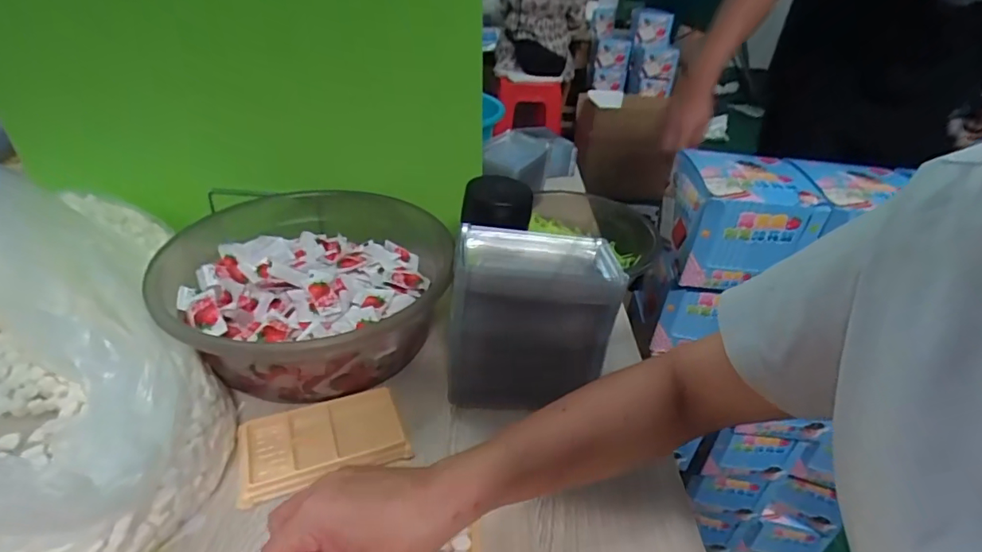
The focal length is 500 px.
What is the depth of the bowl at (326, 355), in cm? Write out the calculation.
Edge pixels: (143, 280), (452, 280)
Real span ≈ 33.0 cm
Span in pixels = 452 − 143 = 309 px
Distance from the camera = focal length × real span ÷ span in pixels = 500 × 33.0 ÷ 309 = 53.4 cm
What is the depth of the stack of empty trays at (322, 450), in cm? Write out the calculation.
Edge pixels: (239, 470), (401, 420)
Real span ≈ 14.6 cm
Span in pixels = √((401 − 239)² + (470 − 420)²) = 170 px
Distance from the camera = focal length × real span ÷ span in pixels = 500 × 14.6 ÷ 170 = 42.9 cm
